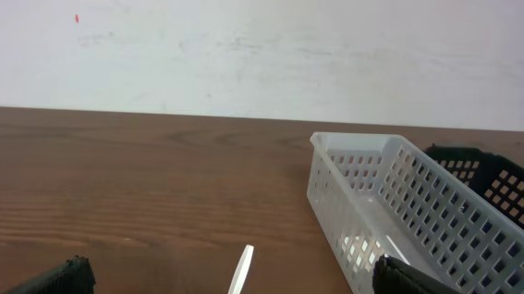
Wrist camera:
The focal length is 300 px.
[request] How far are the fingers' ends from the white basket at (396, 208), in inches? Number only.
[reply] 14.2
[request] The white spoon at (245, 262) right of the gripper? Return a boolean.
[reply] True
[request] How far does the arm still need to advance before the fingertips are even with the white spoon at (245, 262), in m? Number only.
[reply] 0.165
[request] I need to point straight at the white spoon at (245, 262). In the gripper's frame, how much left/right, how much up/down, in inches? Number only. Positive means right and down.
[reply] [0.6, 6.0]
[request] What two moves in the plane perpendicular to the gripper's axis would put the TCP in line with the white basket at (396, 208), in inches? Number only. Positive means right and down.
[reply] [8.4, 5.7]
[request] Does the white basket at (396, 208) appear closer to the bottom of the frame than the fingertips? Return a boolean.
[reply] False
